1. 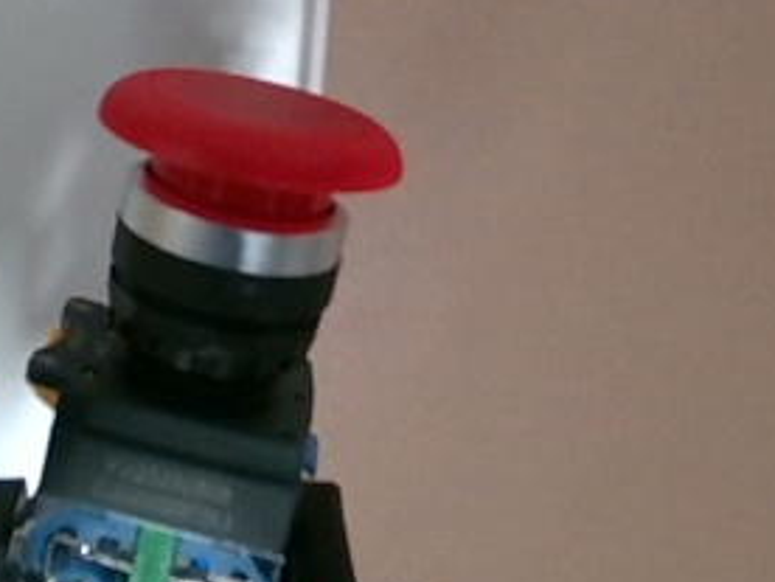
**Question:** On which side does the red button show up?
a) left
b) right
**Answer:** a) left

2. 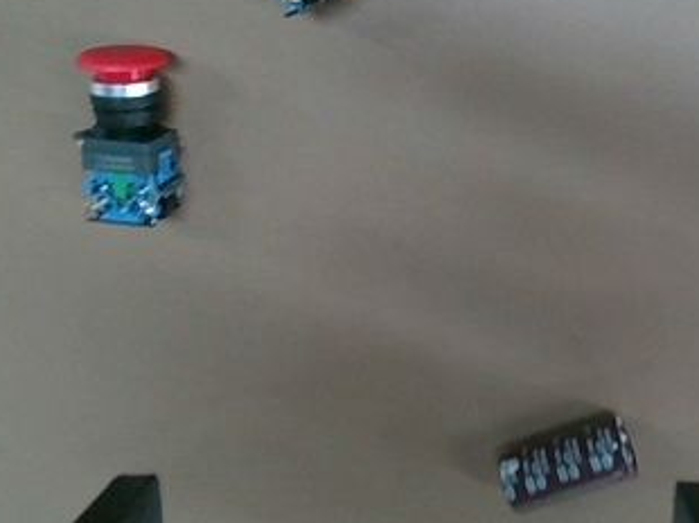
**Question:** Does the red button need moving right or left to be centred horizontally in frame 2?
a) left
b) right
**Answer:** b) right

